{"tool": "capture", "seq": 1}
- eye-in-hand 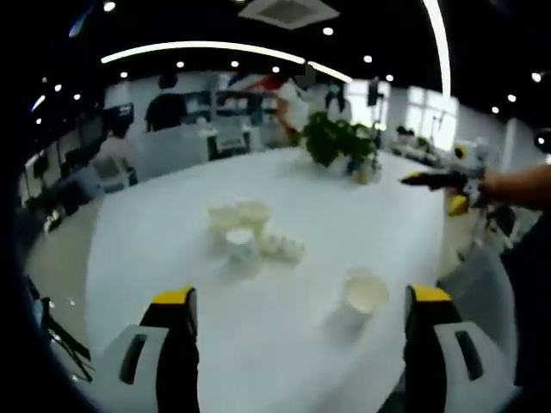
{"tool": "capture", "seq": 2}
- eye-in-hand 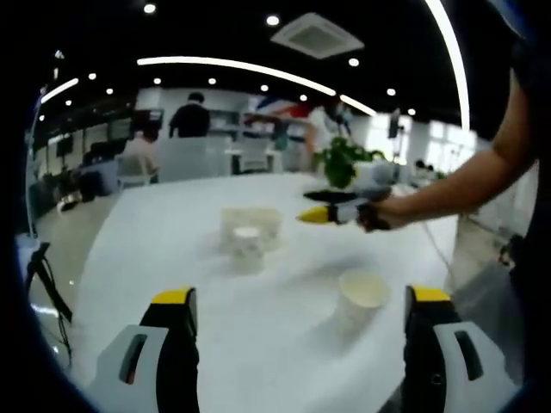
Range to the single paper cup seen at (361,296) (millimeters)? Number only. 209
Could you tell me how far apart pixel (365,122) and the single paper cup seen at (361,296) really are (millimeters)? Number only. 6629
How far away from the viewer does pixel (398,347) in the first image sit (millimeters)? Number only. 203
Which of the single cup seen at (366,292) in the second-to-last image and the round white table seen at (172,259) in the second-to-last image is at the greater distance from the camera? round white table
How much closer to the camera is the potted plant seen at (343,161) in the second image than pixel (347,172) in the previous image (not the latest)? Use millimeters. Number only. 153
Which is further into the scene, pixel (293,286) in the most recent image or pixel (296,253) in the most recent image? pixel (296,253) in the most recent image
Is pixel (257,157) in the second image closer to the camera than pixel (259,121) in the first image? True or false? True.
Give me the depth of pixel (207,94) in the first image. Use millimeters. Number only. 3918
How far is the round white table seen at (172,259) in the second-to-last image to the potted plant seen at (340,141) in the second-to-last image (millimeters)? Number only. 746
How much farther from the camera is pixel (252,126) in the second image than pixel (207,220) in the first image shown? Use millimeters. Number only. 4555
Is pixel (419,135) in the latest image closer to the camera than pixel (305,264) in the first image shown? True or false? False.
